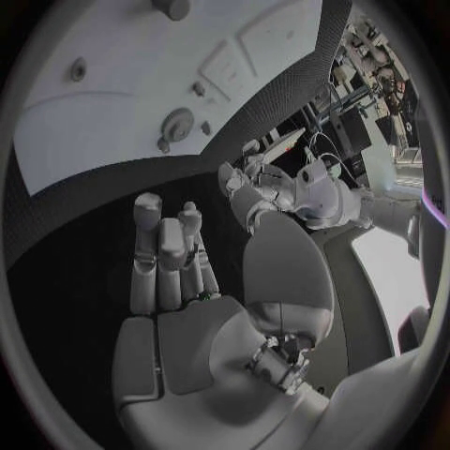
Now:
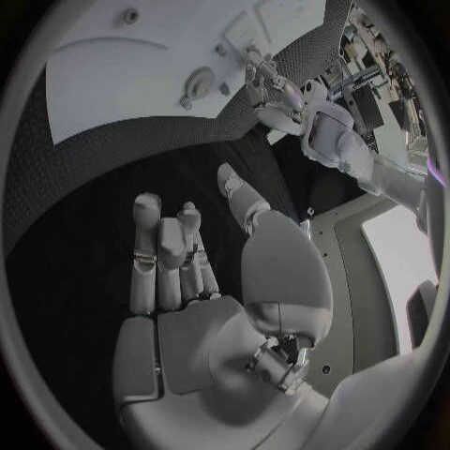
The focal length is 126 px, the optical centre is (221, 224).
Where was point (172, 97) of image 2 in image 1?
[149, 140]
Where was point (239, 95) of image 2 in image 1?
[223, 131]
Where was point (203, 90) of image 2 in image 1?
[181, 132]
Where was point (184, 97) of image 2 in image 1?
[161, 141]
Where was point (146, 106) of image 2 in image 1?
[121, 152]
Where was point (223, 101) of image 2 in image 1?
[205, 139]
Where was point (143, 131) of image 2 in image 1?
[121, 174]
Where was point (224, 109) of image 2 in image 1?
[207, 145]
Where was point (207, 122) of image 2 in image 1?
[191, 158]
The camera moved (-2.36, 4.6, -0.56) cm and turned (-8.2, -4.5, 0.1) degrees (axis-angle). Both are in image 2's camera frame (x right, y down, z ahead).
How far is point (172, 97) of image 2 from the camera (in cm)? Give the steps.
In image 1: (149, 140)
Lens distortion: too large to triangulate
Depth ≈ 17.9 cm
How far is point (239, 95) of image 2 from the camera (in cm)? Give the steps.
In image 1: (223, 131)
Lens distortion: too large to triangulate
Depth ≈ 30.1 cm
